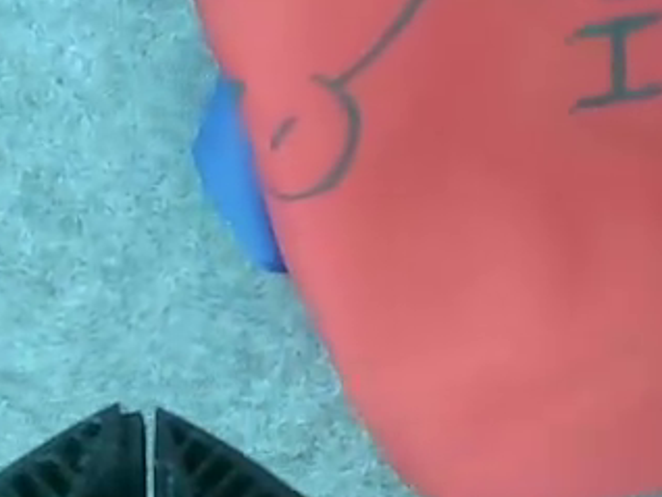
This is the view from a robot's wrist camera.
(1) Need depth of the blue shirt at (232,171) from the camera. (Unit: cm)
Solution: 20.0
(2) How far does the camera sit from the red shirt at (544,138) (cm)?
Solution: 19.5
(3) What is the true 3D distance from the blue shirt at (232,171) to point (275,175) (cm)?
Solution: 1.6
(4) Assess if point (275,175) is at a larger distance from the camera than point (167,115).
Solution: No.
